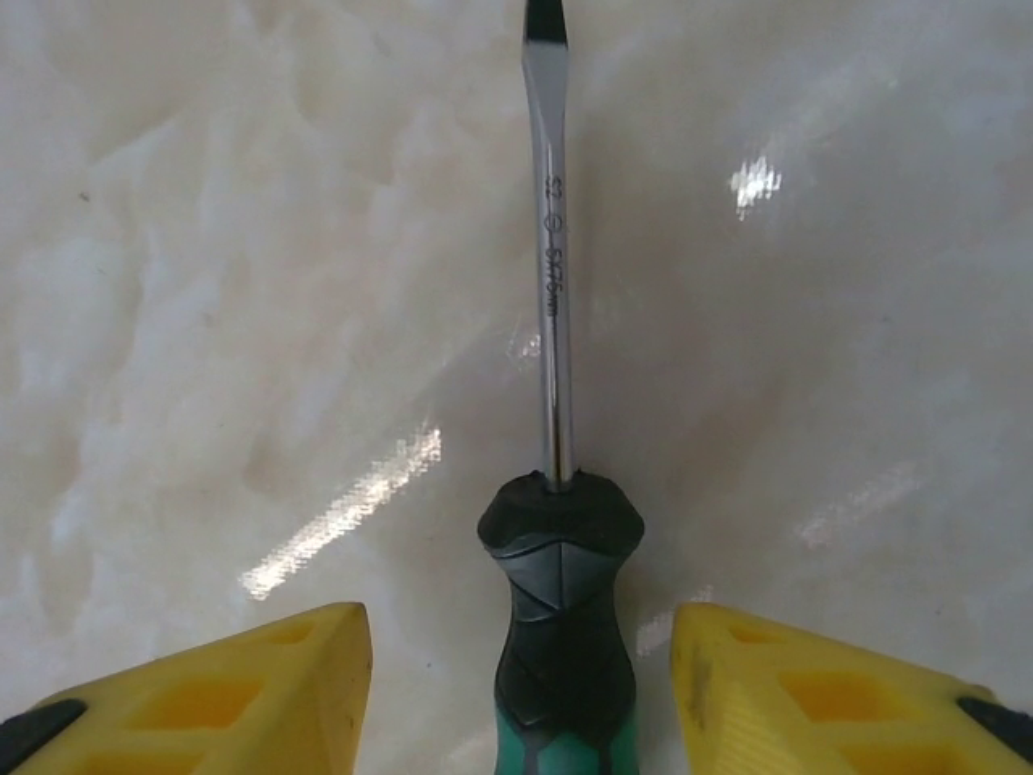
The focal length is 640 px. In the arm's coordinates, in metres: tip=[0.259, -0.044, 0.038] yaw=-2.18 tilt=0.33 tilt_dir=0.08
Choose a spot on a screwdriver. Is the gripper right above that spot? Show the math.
Screwdriver: pixel (560, 528)
Going straight down, the gripper lands at: (532, 605)
Error right in the image ≈ 0.004 m
Error up in the image ≈ 0.013 m
Image right, in the arm's axes = (cos(yaw), sin(yaw)) = (cos(-2.18), sin(-2.18)) = (-0.572, -0.820)
Image up, in the arm's axes = (-sin(yaw), cos(yaw)) = (0.820, -0.572)
Move = error right × image right + error up × image up = 0.004 × (-0.572, -0.820) + 0.013 × (0.820, -0.572) = (0.008, -0.011) m
Goal = tip + move = (0.259, -0.044) + (0.008, -0.011) = (0.267, -0.055) m
Distance to move = √(0.008² + (-0.011)²) = 0.014 m
Lined up (within 0.02 m)? 0.014 < 0.02, so yes
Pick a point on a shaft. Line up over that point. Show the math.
Shaft: pixel (543, 55)
Going straight down, the gripper lands at: (532, 605)
Error right in the image ≈ -0.001 m
Error up in the image ≈ 0.086 m
Image right, in the arm's axes = (cos(yaw), sin(yaw)) = (cos(-2.18), sin(-2.18)) = (-0.572, -0.820)
Image up, in the arm's axes = (-sin(yaw), cos(yaw)) = (0.820, -0.572)
Move = error right × image right + error up × image up = -0.001 × (-0.572, -0.820) + 0.086 × (0.820, -0.572) = (0.071, -0.048) m
Goal = tip + move = (0.259, -0.044) + (0.071, -0.048) = (0.330, -0.092) m
Distance to move = √(0.071² + (-0.048)²) = 0.086 m
Lined up before moving (within 0.02 m)? 0.086 ≥ 0.02, so no
